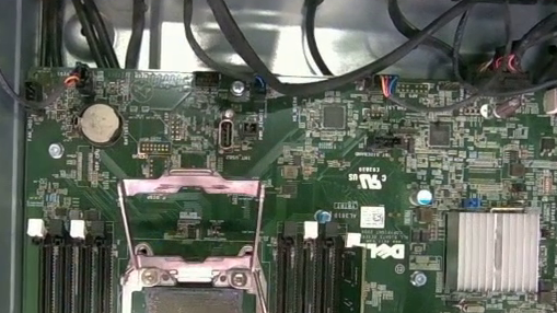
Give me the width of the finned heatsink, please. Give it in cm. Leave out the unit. 4.7
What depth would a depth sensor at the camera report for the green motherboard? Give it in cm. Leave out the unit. 23.4
